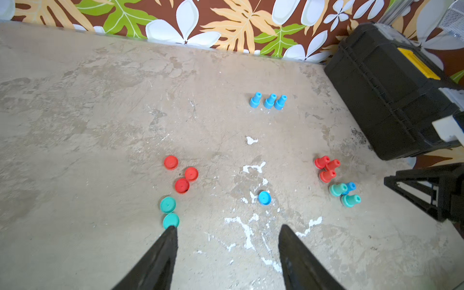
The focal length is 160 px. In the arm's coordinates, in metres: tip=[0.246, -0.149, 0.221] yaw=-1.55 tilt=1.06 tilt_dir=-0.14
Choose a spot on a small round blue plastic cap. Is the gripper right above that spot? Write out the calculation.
Small round blue plastic cap: pixel (264, 198)
Going straight down, the gripper lands at: (194, 247)
Error right in the picture ≈ 0.133 m
Error up in the picture ≈ 0.081 m
Picture right, in the arm's axes = (cos(yaw), sin(yaw)) = (cos(-1.55), sin(-1.55)) = (0.021, -1.000)
Picture up, in the arm's axes = (-sin(yaw), cos(yaw)) = (1.000, 0.021)
Move = error right · picture right + error up · picture up = 0.133 · (0.021, -1.000) + 0.081 · (1.000, 0.021) = (0.084, -0.131) m
Target = tip + move = (0.246, -0.149) + (0.084, -0.131) = (0.330, -0.280) m
Distance to move = √(0.084² + (-0.131)²) = 0.156 m
Lined up (within 0.02 m)? 0.156 ≥ 0.02, so no
